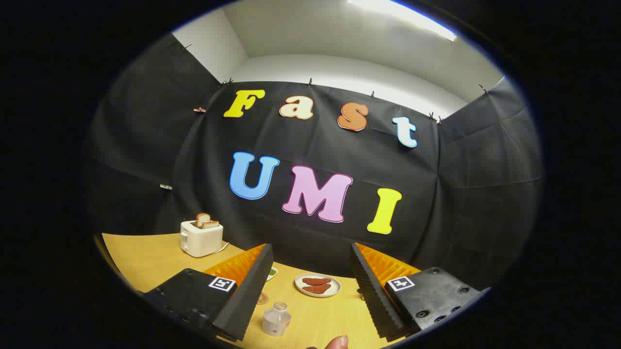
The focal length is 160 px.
Query: As seen in the photo, which lies farther from the camera: the plate near (x=318, y=285) or the surface at (x=264, y=212)?
a. the plate near (x=318, y=285)
b. the surface at (x=264, y=212)
Result: b
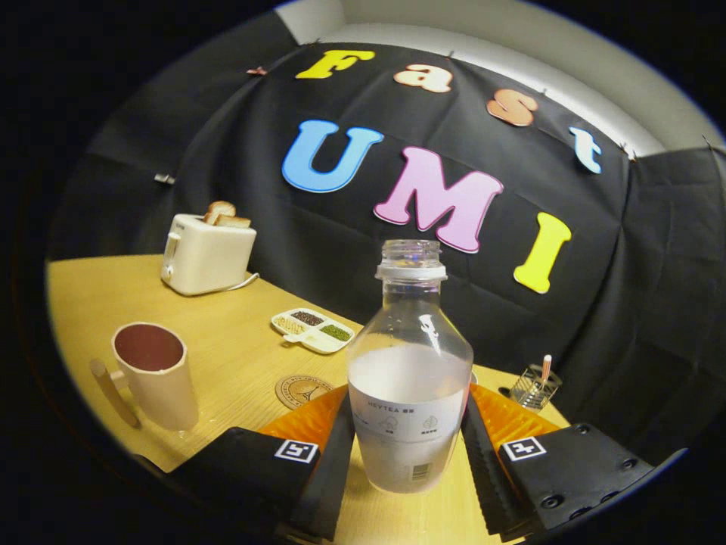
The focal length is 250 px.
Query: As seen in the photo, which lies farther from the camera: the bench near (x=240, y=364) or the bottle near (x=409, y=378)?
a. the bench
b. the bottle
Result: a
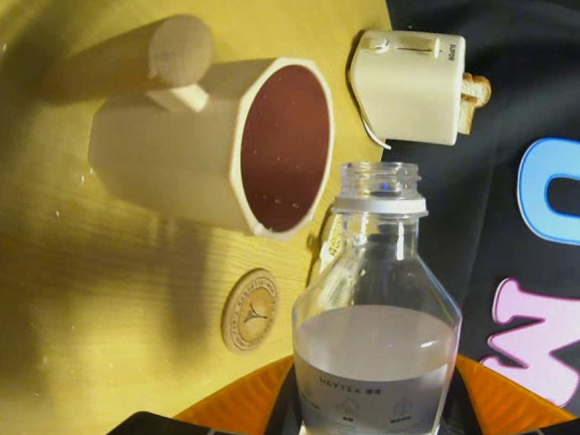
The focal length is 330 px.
Query: As seen in the photo, which lies farther from the camera: the round tan coaster near (x=249, y=310) or the cream toaster near (x=410, y=85)?
a. the cream toaster
b. the round tan coaster
Result: a
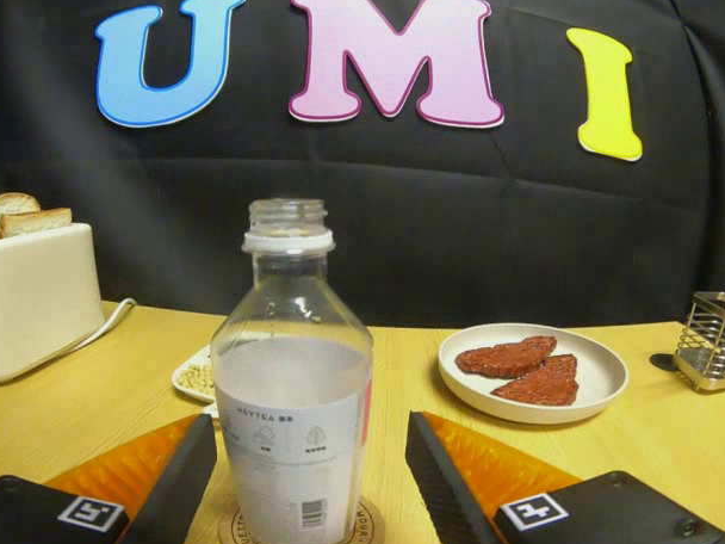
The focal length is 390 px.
Query: As seen in the photo, which lies farther from the camera: the white round plate near (x=595, y=389) or the bottle near (x=292, y=383)?
a. the white round plate
b. the bottle
Result: a
